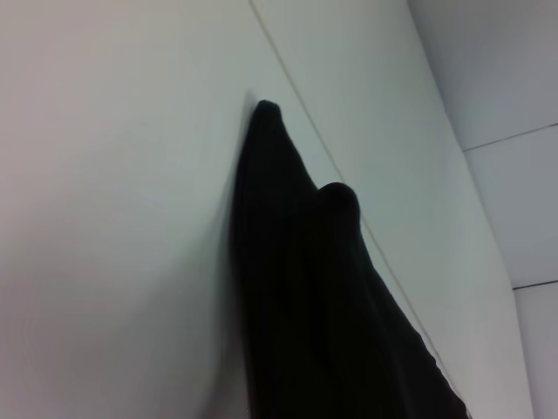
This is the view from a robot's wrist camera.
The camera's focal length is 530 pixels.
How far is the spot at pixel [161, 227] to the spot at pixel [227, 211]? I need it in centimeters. 4.6cm
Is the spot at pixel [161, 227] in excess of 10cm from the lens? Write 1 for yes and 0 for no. 1
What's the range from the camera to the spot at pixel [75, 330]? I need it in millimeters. 147mm
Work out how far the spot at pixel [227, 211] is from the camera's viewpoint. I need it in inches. 9.0in
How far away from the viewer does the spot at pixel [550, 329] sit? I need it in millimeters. 1092mm
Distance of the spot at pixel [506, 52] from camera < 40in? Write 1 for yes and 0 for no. 1
